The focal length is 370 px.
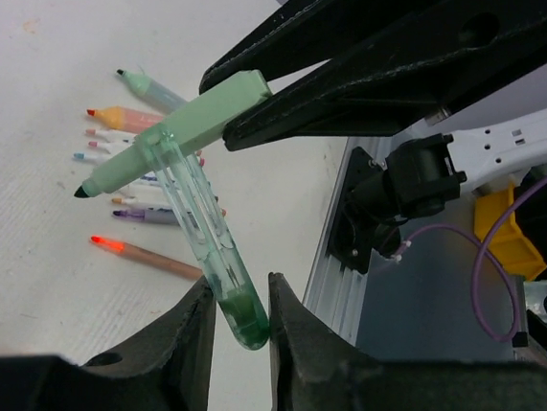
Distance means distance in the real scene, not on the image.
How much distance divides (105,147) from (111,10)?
0.540 ft

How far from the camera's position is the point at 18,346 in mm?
246

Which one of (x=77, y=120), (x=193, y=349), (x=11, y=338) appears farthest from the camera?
(x=77, y=120)

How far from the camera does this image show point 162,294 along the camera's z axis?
321mm

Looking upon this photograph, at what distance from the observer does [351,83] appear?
111 mm

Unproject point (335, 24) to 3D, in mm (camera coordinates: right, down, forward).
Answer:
(21, -60, 126)

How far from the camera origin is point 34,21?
0.329 metres

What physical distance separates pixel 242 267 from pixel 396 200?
1.180 ft

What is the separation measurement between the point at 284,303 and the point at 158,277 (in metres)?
0.244

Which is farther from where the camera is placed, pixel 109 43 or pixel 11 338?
pixel 109 43

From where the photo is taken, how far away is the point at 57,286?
272 mm

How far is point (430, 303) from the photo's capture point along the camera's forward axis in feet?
1.929

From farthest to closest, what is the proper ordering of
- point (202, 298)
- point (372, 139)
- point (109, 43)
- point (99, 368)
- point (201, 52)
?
point (372, 139), point (201, 52), point (109, 43), point (202, 298), point (99, 368)

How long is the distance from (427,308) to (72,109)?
1.783 ft

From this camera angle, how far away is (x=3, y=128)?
285 mm

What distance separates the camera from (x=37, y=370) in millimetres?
32

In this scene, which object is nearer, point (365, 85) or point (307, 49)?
point (365, 85)

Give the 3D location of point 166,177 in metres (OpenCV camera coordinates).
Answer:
(-0.035, -0.009, 0.123)

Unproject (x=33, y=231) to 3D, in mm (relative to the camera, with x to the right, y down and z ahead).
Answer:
(-180, 19, 274)

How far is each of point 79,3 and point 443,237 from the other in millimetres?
649

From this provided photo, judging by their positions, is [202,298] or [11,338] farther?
[11,338]

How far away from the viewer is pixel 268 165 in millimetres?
460

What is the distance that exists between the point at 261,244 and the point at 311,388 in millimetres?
367
